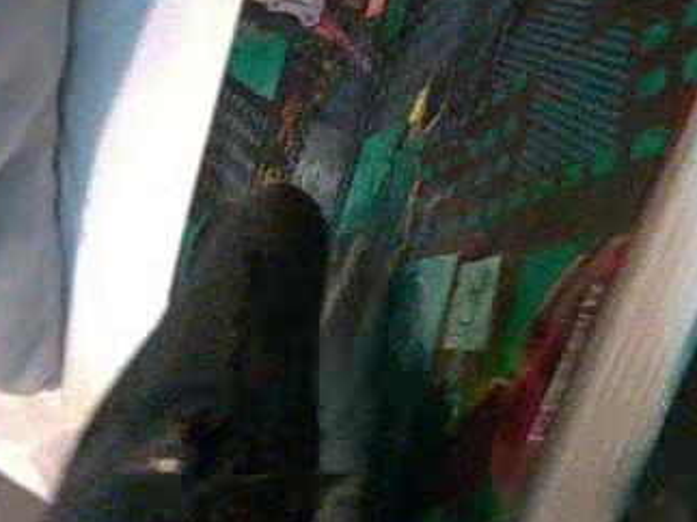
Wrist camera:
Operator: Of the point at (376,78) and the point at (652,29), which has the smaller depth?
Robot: Should be the point at (652,29).
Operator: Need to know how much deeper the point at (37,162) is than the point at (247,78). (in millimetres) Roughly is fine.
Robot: Around 71 mm, I think.
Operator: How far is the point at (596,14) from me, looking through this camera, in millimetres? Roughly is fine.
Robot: Roughly 73 mm.
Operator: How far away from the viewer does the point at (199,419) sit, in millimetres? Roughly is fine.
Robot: Depth: 67 mm.
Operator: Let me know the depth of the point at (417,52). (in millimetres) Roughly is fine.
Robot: Depth: 118 mm.
